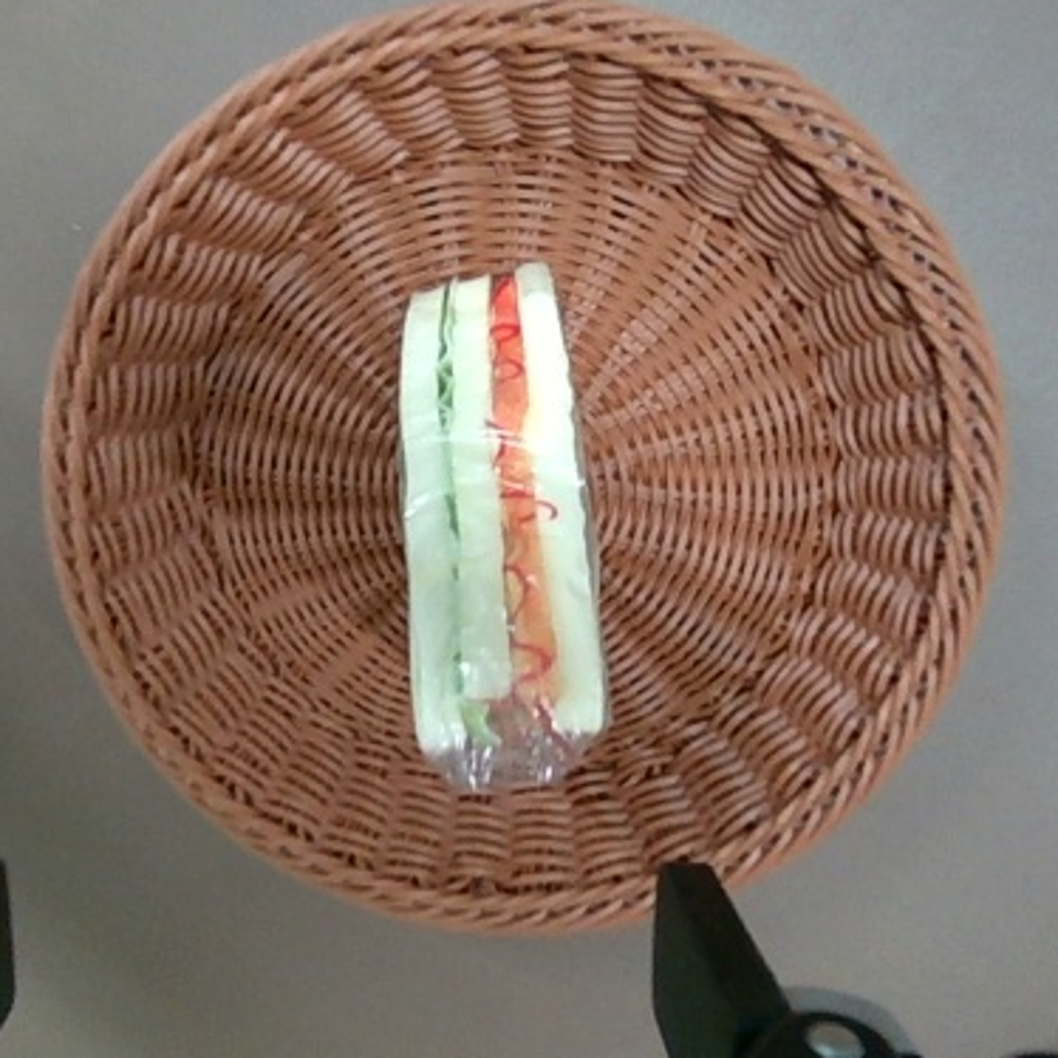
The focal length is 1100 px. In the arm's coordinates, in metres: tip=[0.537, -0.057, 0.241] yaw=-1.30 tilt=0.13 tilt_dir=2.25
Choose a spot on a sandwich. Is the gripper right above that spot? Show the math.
Sandwich: at (499, 521)
Spot straight below the gripper: (431, 622)
Gap right in the picture ≈ 0.017 m
Gap up in the picture ≈ 0.023 m
Picture right, in the arm's axes = (cos(yaw), sin(yaw)) = (cos(-1.30), sin(-1.30)) = (0.267, -0.964)
Picture up, in the arm's axes = (-sin(yaw), cos(yaw)) = (0.964, 0.267)
Move = gap right × picture right + gap up × picture up = 0.017 × (0.267, -0.964) + 0.023 × (0.964, 0.267) = (0.027, -0.010) m
Goal = tip + move = (0.537, -0.057) + (0.027, -0.010) = (0.564, -0.067) m
Distance to move = √(0.027² + (-0.010)²) = 0.029 m
Lined up (within 0.02 m)? 0.029 ≥ 0.02, so no
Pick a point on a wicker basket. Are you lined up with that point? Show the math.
Wicker basket: at (756, 456)
Spot straight below the gripper: (431, 622)
Gap right in the picture ≈ 0.099 m
Gap up in the picture ≈ 0.028 m
Picture right, in the arm's axes = (cos(yaw), sin(yaw)) = (cos(-1.30), sin(-1.30)) = (0.267, -0.964)
Picture up, in the arm's axes = (-sin(yaw), cos(yaw)) = (0.964, 0.267)
Move = gap right × picture right + gap up × picture up = 0.099 × (0.267, -0.964) + 0.028 × (0.964, 0.267) = (0.053, -0.088) m
Goal = tip + move = (0.537, -0.057) + (0.053, -0.088) = (0.590, -0.145) m
Distance to move = √(0.053² + (-0.088)²) = 0.103 m
Lined up (within 0.02 m)? 0.103 ≥ 0.02, so no
